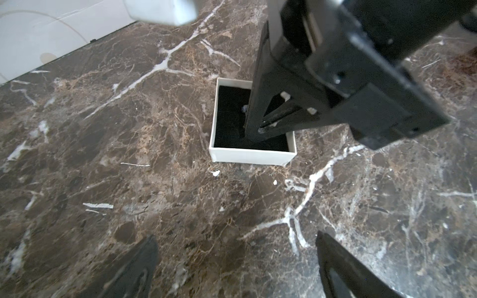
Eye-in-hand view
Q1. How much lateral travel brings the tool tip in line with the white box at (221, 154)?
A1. It comes to 1.4 cm left.

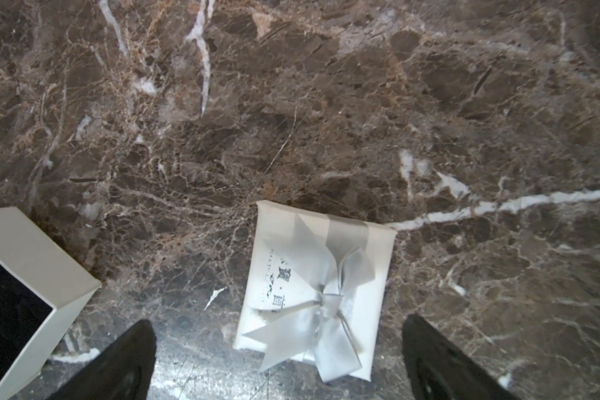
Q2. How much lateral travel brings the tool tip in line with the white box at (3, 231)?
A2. It comes to 15.4 cm left.

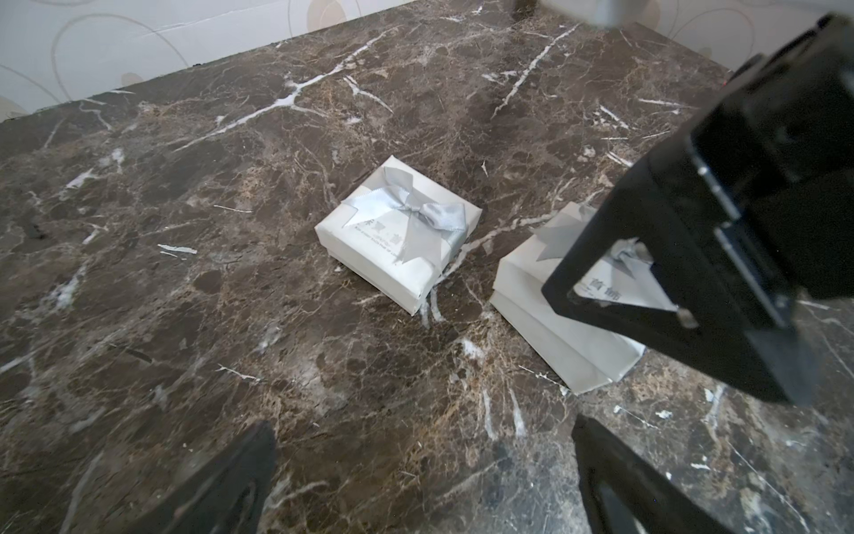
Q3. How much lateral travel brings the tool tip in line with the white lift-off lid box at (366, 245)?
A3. It comes to 3.2 cm left.

